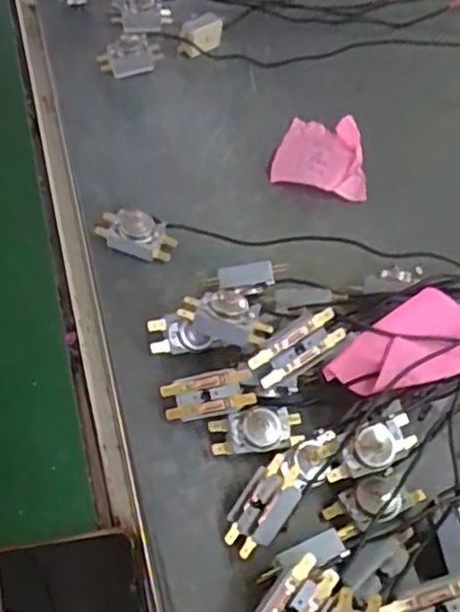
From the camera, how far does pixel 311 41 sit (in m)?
0.730

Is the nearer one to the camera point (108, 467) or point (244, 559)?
point (244, 559)

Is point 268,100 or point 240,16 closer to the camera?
point 268,100

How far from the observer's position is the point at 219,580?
1.239 feet

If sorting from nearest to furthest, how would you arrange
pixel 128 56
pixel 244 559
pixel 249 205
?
pixel 244 559 < pixel 249 205 < pixel 128 56

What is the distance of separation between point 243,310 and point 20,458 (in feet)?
0.594

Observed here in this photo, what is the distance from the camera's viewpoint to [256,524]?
1.256ft

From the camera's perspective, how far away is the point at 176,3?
0.711 meters

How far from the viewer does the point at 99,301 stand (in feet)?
1.665

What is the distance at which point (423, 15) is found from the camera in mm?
798

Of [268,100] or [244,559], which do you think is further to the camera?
[268,100]

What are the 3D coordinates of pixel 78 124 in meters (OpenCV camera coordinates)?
(-0.132, -0.153, 0.600)

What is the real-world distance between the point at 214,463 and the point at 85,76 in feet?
1.308

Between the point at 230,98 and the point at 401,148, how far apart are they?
17.0 cm

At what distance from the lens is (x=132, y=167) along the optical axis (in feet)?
1.908

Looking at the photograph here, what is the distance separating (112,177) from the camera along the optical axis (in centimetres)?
57.0

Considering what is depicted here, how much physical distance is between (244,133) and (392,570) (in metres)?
0.398

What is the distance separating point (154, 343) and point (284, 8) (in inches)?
17.73

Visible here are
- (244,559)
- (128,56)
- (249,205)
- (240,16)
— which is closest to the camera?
(244,559)

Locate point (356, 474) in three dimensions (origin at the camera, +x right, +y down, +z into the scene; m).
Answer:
(0.073, 0.100, 0.403)

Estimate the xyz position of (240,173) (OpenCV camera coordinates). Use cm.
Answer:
(0.6, -10.8, 59.4)

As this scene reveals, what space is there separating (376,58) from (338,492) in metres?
0.434

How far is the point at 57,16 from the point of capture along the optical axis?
0.704 meters
